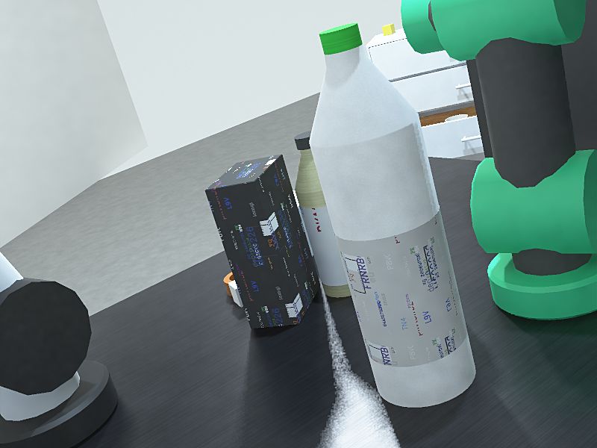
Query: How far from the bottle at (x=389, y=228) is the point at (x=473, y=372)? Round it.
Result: 16 cm.
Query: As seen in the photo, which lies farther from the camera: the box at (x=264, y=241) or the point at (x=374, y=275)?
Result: The box at (x=264, y=241).
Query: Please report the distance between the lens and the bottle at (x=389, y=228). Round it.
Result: 56 cm.
